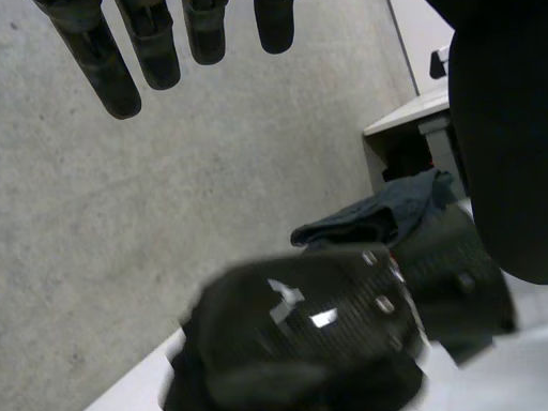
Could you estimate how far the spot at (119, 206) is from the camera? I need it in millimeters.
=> 778
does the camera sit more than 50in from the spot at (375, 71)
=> yes
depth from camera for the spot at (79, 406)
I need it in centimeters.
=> 64.6
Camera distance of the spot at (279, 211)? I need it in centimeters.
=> 117.9
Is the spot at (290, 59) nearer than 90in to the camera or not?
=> yes
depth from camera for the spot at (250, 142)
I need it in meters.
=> 1.139
